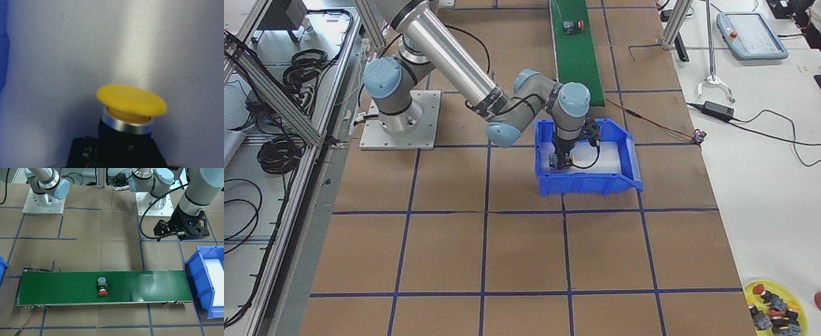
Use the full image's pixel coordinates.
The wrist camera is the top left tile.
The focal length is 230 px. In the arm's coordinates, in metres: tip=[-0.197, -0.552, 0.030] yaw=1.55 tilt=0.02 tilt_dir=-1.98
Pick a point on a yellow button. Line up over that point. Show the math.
Yellow button: at (131, 100)
Going straight down, the gripper lands at: (112, 152)
Offset right in the image ≈ 0.011 m
Offset up in the image ≈ 0.040 m
Image right, in the arm's axes = (cos(yaw), sin(yaw)) = (cos(1.55), sin(1.55)) = (0.021, 1.000)
Image up, in the arm's axes = (-sin(yaw), cos(yaw)) = (-1.000, 0.021)
Move = offset right × image right + offset up × image up = 0.011 × (0.021, 1.000) + 0.040 × (-1.000, 0.021) = (-0.040, 0.012) m
Goal = tip + move = (-0.197, -0.552) + (-0.040, 0.012) = (-0.237, -0.540) m
Length of the move = √((-0.040)² + 0.012²) = 0.042 m
Lined up before the move (within 0.02 m)? 0.042 ≥ 0.02, so no
